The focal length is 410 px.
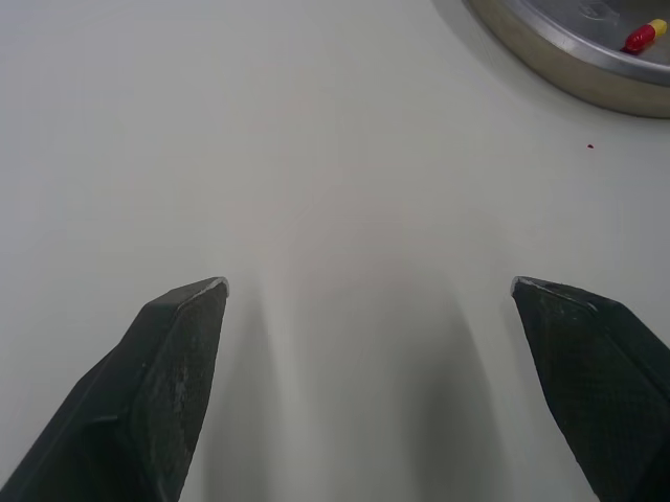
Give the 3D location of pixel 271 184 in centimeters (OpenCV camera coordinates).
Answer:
(-2.3, -2.2, 14.0)

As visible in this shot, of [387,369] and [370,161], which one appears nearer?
[387,369]

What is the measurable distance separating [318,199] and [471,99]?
2.84 inches

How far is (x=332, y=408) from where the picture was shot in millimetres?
110

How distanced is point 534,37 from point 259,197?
0.382ft

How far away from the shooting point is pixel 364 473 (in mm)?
103

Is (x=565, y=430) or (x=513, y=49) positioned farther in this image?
(x=513, y=49)

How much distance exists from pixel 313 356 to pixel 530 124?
11.4 centimetres

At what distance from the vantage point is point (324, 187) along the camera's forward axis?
13.9cm

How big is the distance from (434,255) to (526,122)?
0.066m

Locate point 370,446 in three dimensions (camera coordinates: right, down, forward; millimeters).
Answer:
(8, 50, 106)

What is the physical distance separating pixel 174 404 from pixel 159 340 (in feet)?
0.037

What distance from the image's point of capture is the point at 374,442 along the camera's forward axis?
0.106 meters

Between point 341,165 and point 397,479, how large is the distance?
0.316 feet

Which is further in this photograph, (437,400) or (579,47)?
(579,47)

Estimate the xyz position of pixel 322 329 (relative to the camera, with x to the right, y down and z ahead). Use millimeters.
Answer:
(-4, 23, 119)

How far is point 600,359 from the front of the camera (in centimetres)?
6.9

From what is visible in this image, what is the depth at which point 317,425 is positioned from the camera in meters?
0.108

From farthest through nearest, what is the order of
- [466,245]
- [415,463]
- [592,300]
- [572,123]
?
[572,123], [466,245], [415,463], [592,300]

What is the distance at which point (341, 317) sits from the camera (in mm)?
121

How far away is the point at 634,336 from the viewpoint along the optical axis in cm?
6.6

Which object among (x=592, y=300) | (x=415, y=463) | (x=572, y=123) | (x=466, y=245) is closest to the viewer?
(x=592, y=300)

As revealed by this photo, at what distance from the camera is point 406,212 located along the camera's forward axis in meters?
0.135
